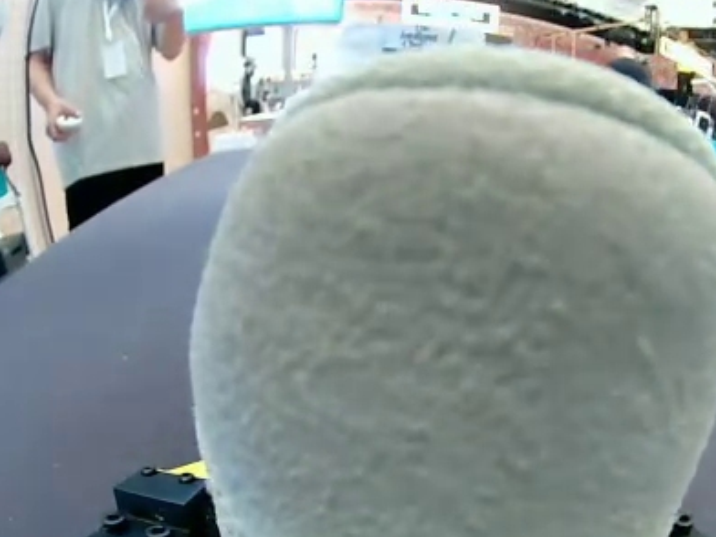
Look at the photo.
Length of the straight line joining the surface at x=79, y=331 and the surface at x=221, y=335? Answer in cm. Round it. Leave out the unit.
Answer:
23
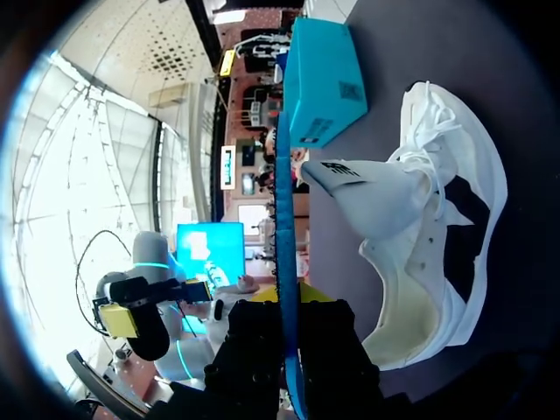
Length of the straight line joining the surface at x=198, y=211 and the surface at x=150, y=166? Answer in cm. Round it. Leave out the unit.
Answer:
223
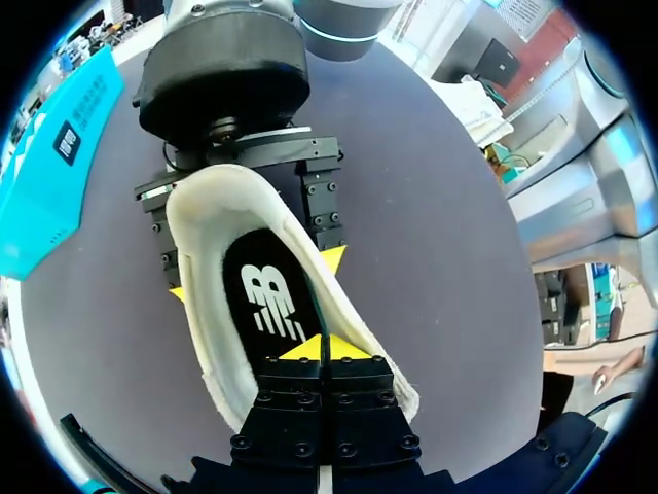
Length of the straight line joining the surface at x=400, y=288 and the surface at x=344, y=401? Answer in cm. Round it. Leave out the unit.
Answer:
15
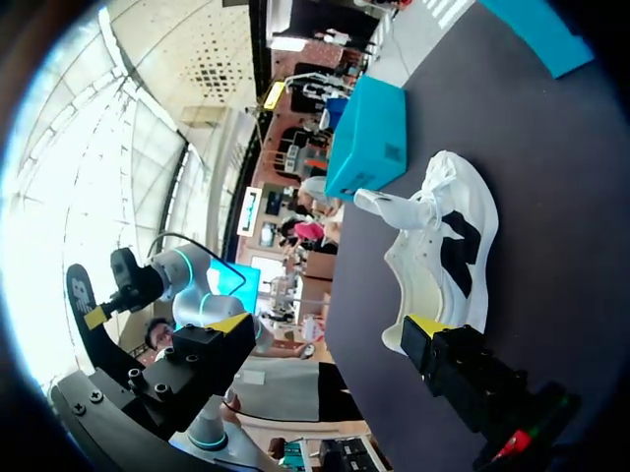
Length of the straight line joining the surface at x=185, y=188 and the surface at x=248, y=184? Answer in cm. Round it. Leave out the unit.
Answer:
215
